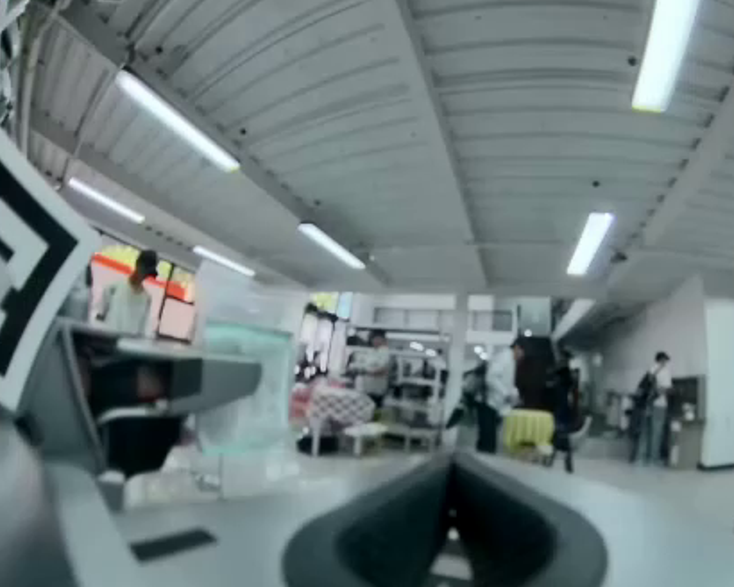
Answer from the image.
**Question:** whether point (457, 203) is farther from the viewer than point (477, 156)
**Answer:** Yes.

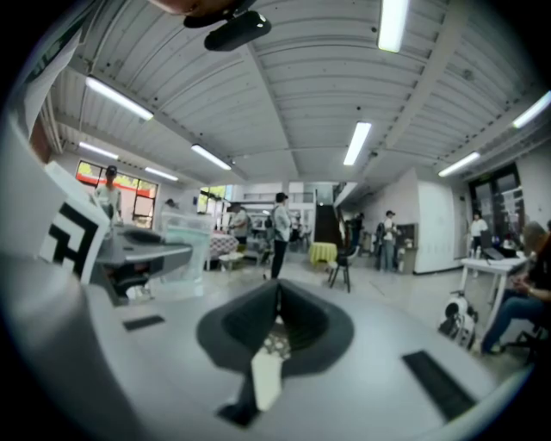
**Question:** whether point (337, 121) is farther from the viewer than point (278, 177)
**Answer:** No.

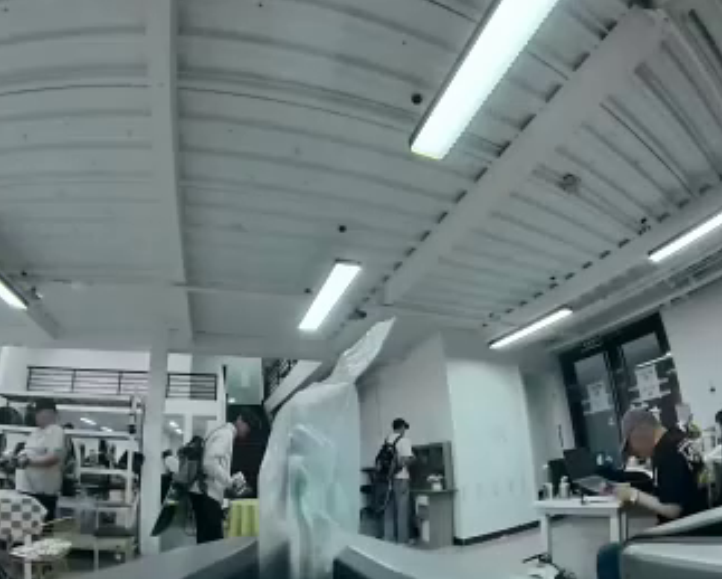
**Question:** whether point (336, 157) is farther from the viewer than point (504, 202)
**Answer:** No.

